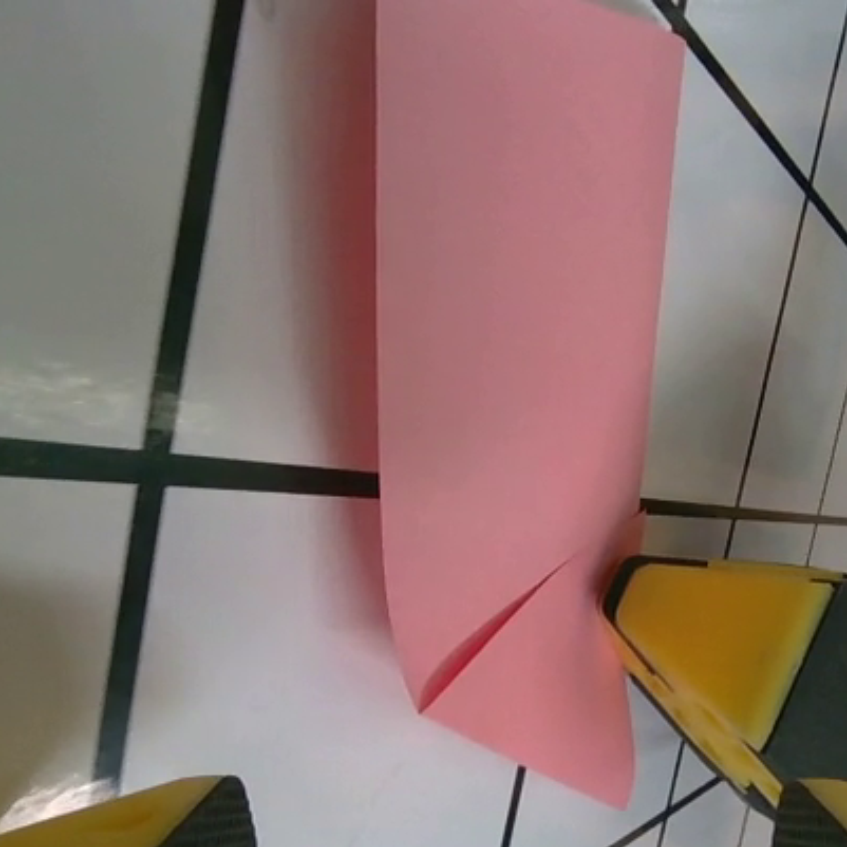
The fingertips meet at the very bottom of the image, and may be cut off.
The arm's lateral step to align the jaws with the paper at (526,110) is 0.2 centimetres right.
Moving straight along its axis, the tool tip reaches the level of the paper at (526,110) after 8.2 centimetres.
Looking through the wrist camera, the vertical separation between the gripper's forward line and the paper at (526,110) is 7.1 centimetres up.
